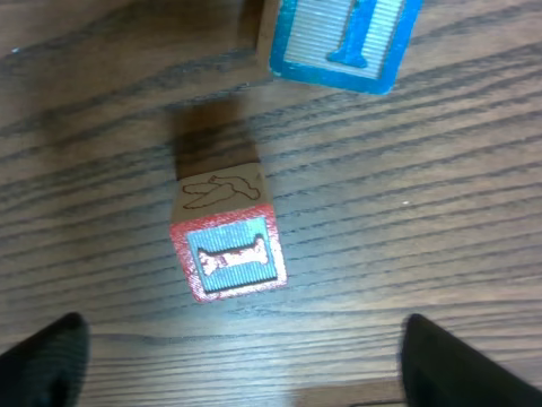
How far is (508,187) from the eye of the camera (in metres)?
0.14

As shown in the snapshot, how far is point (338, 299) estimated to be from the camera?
0.16 meters

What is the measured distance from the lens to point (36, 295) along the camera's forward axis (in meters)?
0.14

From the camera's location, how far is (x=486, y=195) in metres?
0.14

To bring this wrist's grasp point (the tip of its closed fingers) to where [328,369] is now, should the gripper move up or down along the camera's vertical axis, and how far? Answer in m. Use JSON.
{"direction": "down", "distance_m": 0.046}

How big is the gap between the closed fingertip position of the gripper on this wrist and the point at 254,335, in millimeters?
73

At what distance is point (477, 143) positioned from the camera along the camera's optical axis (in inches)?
5.19

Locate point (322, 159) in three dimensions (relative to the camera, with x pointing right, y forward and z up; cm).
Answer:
(1.7, 12.8, 1.5)

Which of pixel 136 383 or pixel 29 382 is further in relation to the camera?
pixel 136 383

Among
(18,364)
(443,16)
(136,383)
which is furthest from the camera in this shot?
(136,383)

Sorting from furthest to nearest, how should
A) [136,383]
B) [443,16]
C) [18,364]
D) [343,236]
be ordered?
[136,383]
[343,236]
[443,16]
[18,364]

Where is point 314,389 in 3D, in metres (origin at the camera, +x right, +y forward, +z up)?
(0.021, 0.186, -0.093)

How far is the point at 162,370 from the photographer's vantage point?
167mm

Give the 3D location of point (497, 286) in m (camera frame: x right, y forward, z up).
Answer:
(0.097, 0.166, -0.036)

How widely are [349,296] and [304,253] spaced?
0.03 metres

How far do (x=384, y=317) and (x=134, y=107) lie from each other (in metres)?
0.13

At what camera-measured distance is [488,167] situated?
0.14 metres

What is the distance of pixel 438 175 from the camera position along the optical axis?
136 millimetres

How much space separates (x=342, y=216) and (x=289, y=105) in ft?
0.15

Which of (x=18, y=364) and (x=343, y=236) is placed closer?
(x=18, y=364)

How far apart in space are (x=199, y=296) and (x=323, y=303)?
66mm

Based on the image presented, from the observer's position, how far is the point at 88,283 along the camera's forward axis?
0.14 metres

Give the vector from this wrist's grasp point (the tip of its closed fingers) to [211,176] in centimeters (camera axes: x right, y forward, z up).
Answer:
(-1.0, 2.5, 4.3)

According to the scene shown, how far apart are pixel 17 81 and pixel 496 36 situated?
0.474 feet

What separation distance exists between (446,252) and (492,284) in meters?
0.03

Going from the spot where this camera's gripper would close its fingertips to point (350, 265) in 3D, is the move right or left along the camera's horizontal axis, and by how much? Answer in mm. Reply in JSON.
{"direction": "right", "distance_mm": 41}
